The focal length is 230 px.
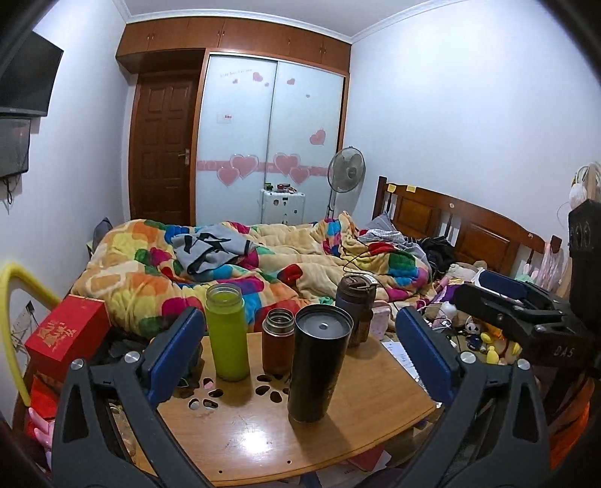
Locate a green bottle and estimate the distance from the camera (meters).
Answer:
(226, 330), 0.313 meters

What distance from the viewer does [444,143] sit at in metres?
1.197

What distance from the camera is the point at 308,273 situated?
2.759 ft

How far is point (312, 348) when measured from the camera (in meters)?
0.218

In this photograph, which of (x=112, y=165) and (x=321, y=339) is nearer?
(x=321, y=339)

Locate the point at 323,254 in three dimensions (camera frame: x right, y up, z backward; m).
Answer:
(0.117, -0.059, -1.193)

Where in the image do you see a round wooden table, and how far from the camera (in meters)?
[263, 424], 0.274 meters

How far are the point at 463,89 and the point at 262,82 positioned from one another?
1803mm

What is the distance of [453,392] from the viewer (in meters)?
0.062

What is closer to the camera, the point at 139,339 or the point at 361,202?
the point at 139,339

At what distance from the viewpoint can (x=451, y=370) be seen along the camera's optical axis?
68 mm

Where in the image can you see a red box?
(68, 334)

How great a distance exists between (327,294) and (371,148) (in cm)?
162.8

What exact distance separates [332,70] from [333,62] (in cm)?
11.5

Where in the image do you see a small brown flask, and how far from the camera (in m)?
(278,342), 0.352 m

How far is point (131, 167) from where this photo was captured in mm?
2135

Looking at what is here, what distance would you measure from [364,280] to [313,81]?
2.370 metres

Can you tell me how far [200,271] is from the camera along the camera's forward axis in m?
0.810

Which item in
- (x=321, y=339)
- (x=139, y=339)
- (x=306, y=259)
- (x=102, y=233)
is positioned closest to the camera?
(x=321, y=339)

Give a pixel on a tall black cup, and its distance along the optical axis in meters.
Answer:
(319, 362), 0.224 meters

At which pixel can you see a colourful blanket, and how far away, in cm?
(244, 270), 83.9 cm

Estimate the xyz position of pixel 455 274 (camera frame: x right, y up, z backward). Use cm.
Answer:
(80.3, -16.2, -99.6)

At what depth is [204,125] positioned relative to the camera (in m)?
1.863
